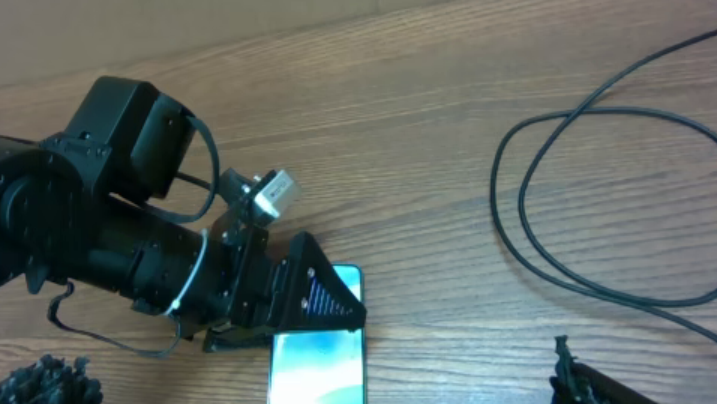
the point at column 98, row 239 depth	26 centimetres
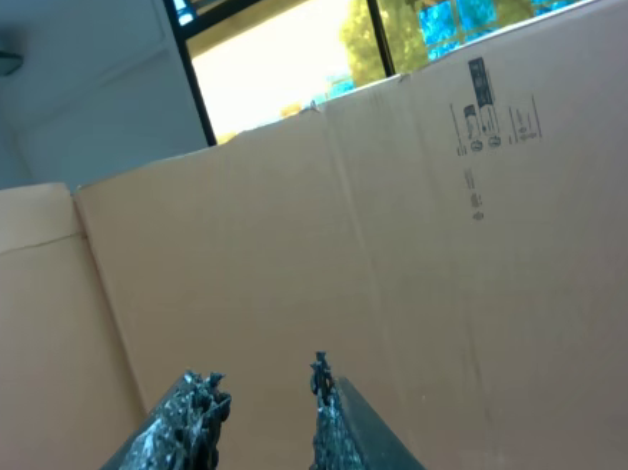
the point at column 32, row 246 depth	105 centimetres
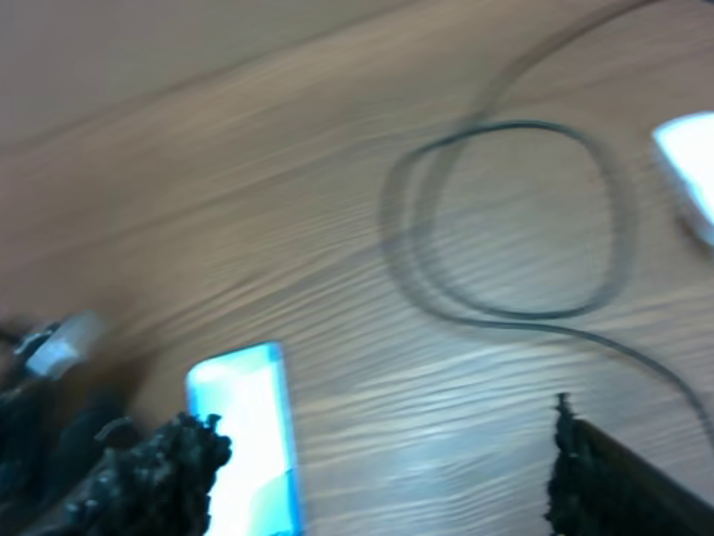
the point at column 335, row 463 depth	36 centimetres
